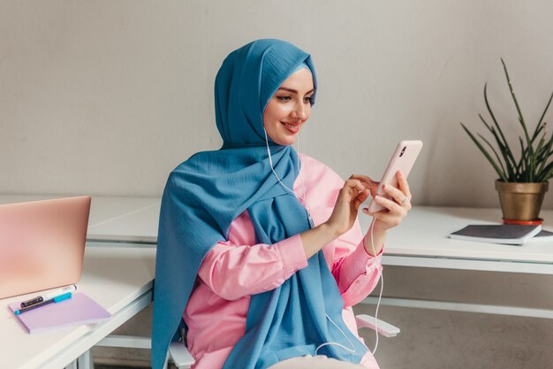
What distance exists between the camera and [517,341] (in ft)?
8.06

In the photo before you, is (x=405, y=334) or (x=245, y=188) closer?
(x=245, y=188)

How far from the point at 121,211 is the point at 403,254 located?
1138mm

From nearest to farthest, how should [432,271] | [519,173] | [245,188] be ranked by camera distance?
[245,188] < [519,173] < [432,271]

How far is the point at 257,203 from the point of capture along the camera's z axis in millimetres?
1504

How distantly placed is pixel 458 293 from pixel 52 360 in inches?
69.6

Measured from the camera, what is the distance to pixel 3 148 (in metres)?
2.84

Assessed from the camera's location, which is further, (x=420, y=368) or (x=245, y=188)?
(x=420, y=368)

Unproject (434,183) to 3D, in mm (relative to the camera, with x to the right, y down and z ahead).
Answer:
(632, -4, 2428)

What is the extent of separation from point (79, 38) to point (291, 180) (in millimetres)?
1560

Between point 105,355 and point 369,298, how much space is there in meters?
1.42

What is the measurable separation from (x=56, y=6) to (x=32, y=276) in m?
1.67

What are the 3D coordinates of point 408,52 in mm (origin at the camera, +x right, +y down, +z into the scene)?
(515, -513, 2359)

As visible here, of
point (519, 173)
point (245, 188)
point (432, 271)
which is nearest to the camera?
point (245, 188)

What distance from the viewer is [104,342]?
1854mm

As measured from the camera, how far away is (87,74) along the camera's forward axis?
269 centimetres

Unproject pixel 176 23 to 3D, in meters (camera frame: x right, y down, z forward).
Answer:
(-0.42, -0.68, 2.56)

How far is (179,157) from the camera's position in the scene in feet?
8.64

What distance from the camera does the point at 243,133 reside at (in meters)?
1.55

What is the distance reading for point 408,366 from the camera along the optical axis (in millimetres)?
2562

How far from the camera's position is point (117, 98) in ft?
8.79

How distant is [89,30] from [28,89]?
0.41 metres

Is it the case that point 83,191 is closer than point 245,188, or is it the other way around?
point 245,188
